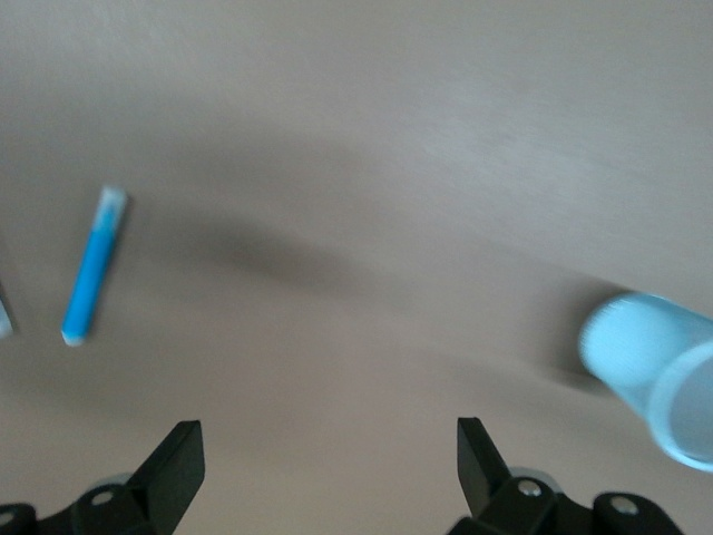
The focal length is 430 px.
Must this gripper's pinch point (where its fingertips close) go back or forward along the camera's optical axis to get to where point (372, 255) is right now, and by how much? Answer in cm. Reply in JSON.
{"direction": "forward", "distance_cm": 16.4}

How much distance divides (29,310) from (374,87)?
1.062 feet

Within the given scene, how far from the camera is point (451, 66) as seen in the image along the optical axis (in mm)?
291

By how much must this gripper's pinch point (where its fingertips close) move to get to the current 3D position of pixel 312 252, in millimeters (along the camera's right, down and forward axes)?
(-25, -73, 164)

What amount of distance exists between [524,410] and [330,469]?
0.17 m

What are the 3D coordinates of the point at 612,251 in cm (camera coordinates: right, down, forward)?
(19.1, -1.4, 32.2)

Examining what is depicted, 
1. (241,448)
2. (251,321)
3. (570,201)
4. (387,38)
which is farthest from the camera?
(241,448)

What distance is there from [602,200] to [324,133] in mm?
207

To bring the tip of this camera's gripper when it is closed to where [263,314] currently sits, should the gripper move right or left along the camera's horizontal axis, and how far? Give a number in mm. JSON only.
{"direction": "left", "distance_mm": 65}

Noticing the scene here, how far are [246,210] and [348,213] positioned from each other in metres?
0.07

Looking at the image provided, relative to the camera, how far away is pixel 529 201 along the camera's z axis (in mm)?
314

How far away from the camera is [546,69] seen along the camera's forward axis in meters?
0.29

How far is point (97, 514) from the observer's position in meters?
0.10

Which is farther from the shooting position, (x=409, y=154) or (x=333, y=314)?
(x=333, y=314)

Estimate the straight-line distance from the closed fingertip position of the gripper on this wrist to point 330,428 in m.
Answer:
0.22

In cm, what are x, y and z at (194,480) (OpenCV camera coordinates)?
(-5.4, 7.0, 14.1)

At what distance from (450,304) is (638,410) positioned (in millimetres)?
141

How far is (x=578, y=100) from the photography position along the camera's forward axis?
295 millimetres

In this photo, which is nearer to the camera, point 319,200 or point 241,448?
point 319,200

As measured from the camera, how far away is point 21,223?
12.85 inches

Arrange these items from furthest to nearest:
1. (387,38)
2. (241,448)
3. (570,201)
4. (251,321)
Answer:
(241,448) > (251,321) > (570,201) > (387,38)

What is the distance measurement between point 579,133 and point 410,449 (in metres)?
0.28

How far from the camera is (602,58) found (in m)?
0.29

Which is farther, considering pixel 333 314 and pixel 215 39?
pixel 333 314

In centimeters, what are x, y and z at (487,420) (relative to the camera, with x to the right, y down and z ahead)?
(10.8, 12.8, 36.3)

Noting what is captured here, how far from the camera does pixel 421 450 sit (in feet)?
1.22

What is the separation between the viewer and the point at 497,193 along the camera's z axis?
1.028 feet
